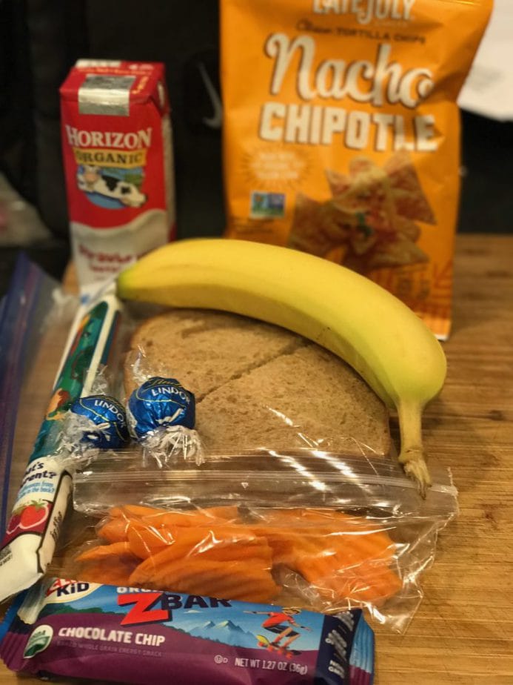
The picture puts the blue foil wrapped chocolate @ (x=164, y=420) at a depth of 18.3 inches.
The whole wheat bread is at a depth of 20.2 inches.
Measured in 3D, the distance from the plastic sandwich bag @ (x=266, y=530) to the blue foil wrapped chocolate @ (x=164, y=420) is 2.4 inches.
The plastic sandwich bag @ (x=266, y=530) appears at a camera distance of 17.8 inches.
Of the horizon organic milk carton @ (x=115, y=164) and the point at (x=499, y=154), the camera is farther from the point at (x=499, y=154).
